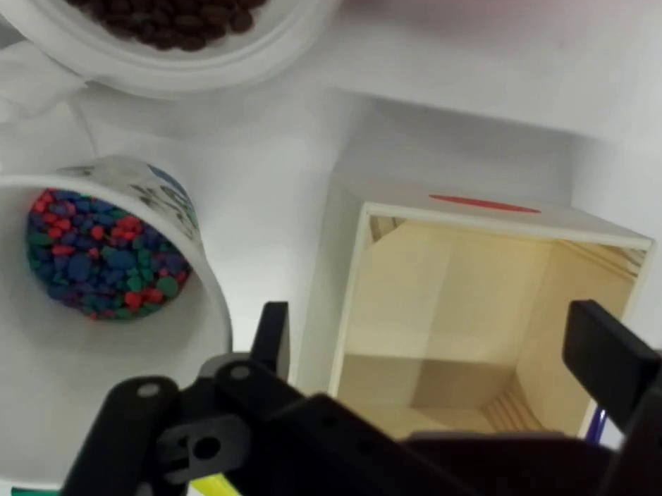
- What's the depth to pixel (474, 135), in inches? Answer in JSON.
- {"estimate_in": 9.7}
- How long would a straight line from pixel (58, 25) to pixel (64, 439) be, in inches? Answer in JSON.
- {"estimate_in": 5.8}
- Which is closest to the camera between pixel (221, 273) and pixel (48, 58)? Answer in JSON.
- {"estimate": "pixel (48, 58)"}
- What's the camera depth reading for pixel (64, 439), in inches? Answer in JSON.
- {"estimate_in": 6.1}
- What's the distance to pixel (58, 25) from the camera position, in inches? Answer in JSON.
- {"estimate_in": 7.6}
